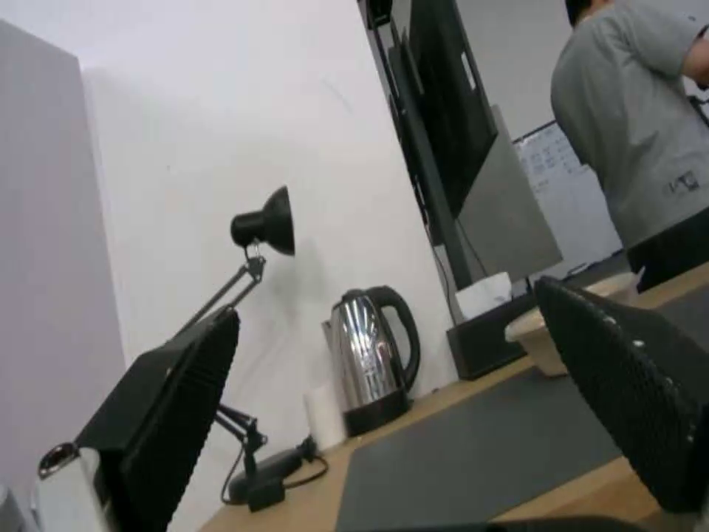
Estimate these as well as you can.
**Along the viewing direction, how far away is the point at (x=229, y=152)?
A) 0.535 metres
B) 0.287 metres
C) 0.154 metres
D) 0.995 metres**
D) 0.995 metres

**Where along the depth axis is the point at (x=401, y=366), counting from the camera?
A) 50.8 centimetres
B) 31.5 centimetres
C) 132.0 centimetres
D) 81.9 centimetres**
D) 81.9 centimetres

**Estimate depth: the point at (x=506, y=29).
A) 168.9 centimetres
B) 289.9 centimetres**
B) 289.9 centimetres

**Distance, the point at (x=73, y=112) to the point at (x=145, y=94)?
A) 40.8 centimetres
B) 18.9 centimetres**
B) 18.9 centimetres

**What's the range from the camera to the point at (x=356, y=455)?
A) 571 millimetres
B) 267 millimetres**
A) 571 millimetres

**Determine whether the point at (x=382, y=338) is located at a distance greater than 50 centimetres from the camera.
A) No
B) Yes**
B) Yes

